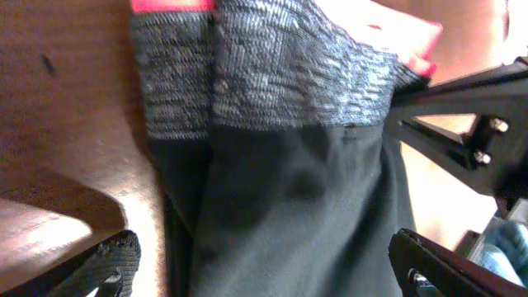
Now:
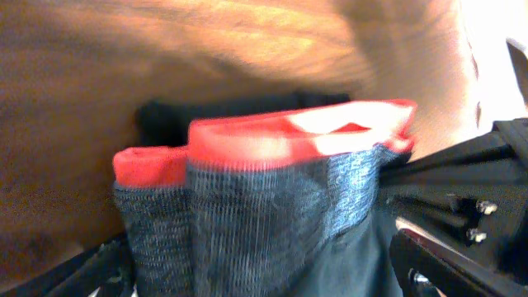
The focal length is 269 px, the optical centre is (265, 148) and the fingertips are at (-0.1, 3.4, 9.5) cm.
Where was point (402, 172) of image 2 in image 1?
[417, 95]
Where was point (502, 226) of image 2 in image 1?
[506, 153]
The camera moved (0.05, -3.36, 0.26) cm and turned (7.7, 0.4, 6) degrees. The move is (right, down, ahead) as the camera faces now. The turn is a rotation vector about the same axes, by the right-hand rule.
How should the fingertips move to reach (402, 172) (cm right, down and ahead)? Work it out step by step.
Match in image 1: (417, 95)
Lens distortion: small
Without the rotation = (417, 95) rotated by (-7.7, -0.4, -6) degrees = (407, 117)
Parallax in y = 117 - 172 = -55 px
Pixels from centre = 117 - 148 = -31 px
Depth = (focal length * move down - pixels from centre * move ahead) / parallax = (269 * (-3.36) - (-31) * 0.26) / (-55) = (-903.84 - (-8.06)) / (-55) = -895.78 / (-55) = 16.3 cm
Right of the camera = (x - centre x) * depth / focal length = (402 - 265) * 16.3 / 269 = 8.3 cm
Down from the camera = (y - centre y) * depth / focal length = (172 - 148) * 16.3 / 269 = 1.5 cm
Offset = (right, down, depth) - fingertips = (8.3, 1.5, 16.3) - (-0.1, 3.4, 9.5) = (8.4, -1.9, 6.8) cm
Would closing now pinch that exact spot? no
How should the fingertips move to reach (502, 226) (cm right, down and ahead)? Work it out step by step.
Match in image 1: (506, 153)
Lens distortion: small
Without the rotation = (506, 153) rotated by (-7.7, -0.4, -6) degrees = (505, 164)
Parallax in y = 164 - 226 = -62 px
Pixels from centre = 164 - 148 = 16 px
Depth = (focal length * move down - pixels from centre * move ahead) / parallax = (269 * (-3.36) - 16 * 0.26) / (-62) = (-903.84 - 4.16) / (-62) = -908 / (-62) = 14.6 cm
Right of the camera ~ 13.0 cm
Down from the camera ~ 4.3 cm
Offset = (right, down, depth) - fingertips = (13.0, 4.3, 14.6) - (-0.1, 3.4, 9.5) = (13.1, 0.9, 5.1) cm
Would closing now pinch that exact spot? no
